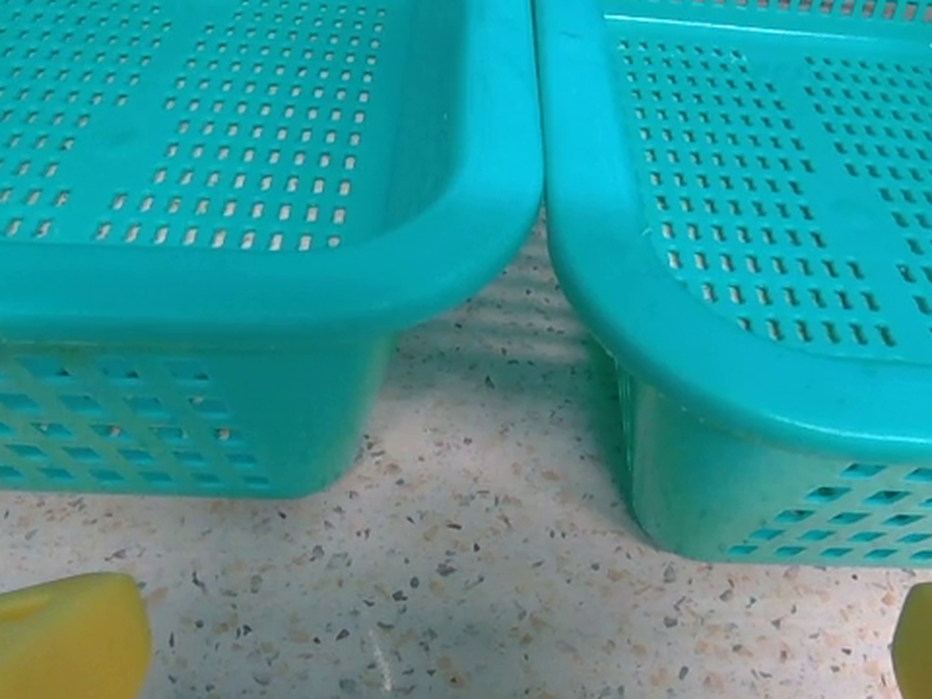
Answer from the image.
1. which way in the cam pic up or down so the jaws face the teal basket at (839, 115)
up
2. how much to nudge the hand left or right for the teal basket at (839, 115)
right 0.138 m
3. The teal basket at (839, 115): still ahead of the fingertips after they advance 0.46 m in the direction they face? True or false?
false
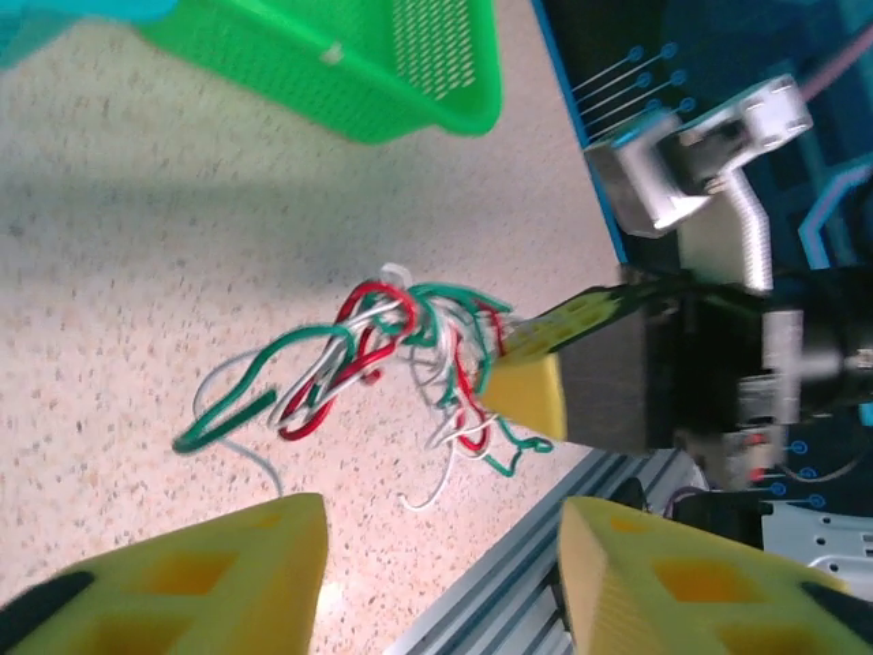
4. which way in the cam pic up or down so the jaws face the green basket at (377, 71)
up
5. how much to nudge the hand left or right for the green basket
left 0.038 m
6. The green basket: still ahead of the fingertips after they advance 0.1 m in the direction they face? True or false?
true
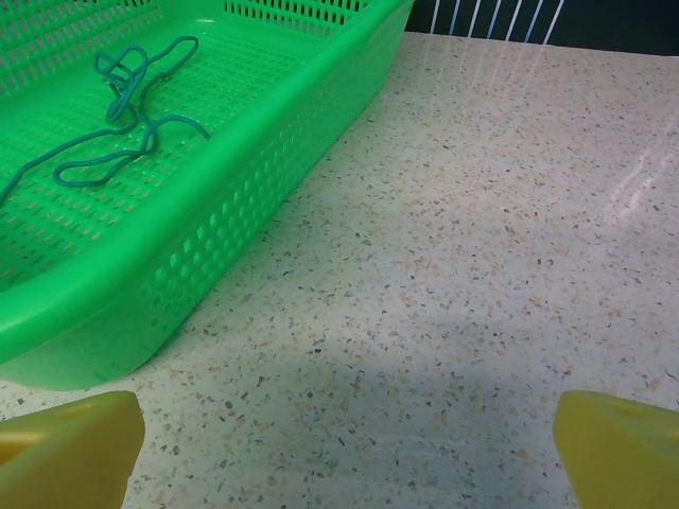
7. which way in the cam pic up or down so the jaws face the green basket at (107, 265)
up
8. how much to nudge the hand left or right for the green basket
left 0.052 m
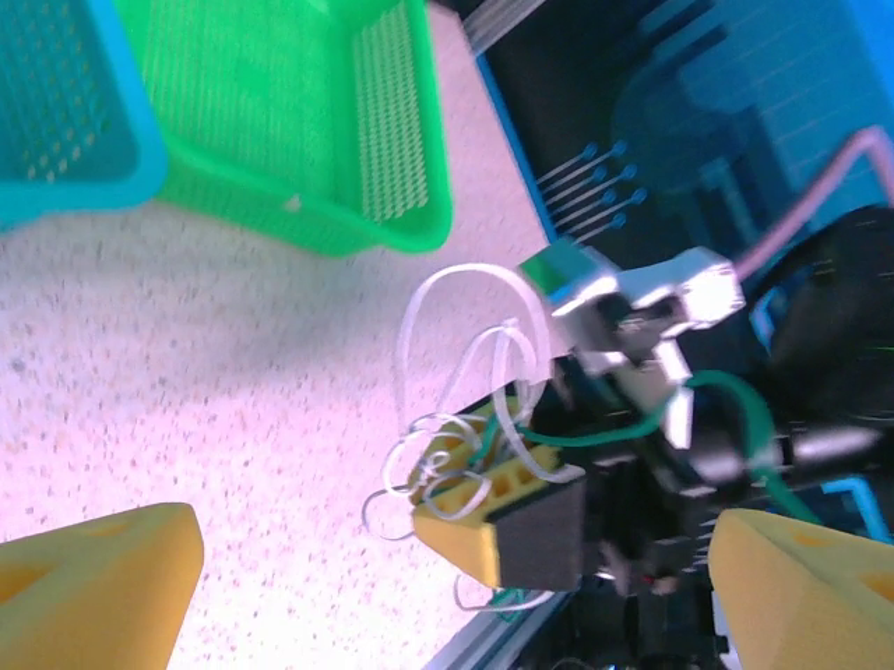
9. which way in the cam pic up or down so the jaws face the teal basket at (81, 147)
up
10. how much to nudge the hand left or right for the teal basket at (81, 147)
left 0.192 m
